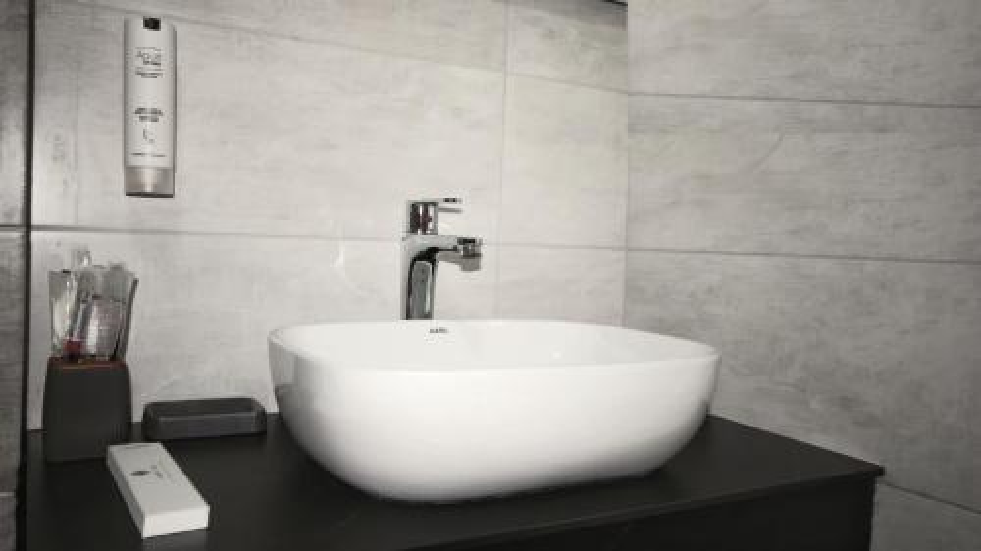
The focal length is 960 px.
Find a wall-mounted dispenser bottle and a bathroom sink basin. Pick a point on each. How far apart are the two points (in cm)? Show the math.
Wall-mounted dispenser bottle: pixel (150, 106), depth ~ 106.1 cm
Bathroom sink basin: pixel (485, 402), depth ~ 84.2 cm
Offset across the image ~ 47.8 cm
Depth offset = 106.1 - 84.2 = 21.9 cm
Straight-line distance = sqrt(offset across the image**2 + depth offset**2) = sqrt(47.8**2 + 21.9**2) = 52.6 cm
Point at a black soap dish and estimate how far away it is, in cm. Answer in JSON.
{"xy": [203, 418], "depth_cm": 105.4}
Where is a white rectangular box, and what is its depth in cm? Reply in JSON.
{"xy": [155, 489], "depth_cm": 85.5}
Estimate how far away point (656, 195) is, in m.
1.399
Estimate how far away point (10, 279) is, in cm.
86.4
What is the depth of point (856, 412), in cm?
118.4
